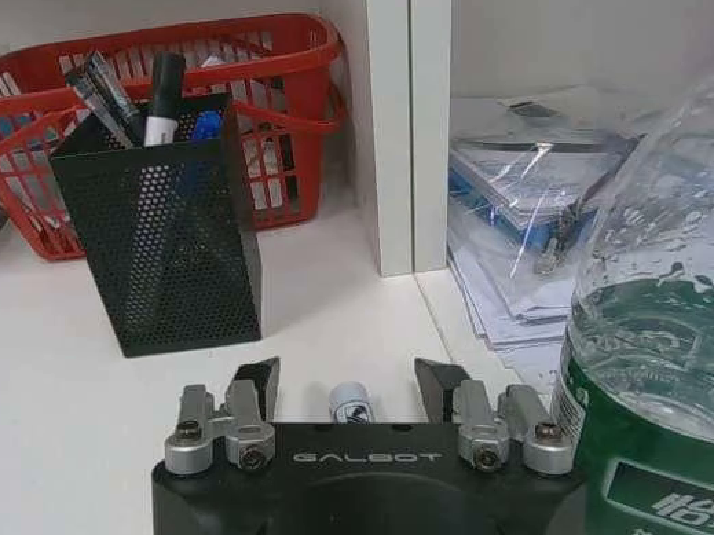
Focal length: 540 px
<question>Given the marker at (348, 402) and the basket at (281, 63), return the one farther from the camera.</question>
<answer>the basket</answer>
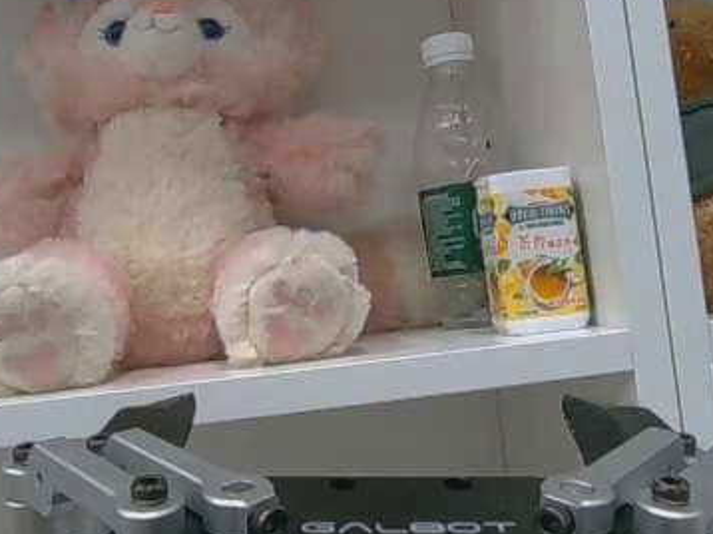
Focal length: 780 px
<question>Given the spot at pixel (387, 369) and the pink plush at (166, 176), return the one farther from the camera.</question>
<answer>the pink plush at (166, 176)</answer>
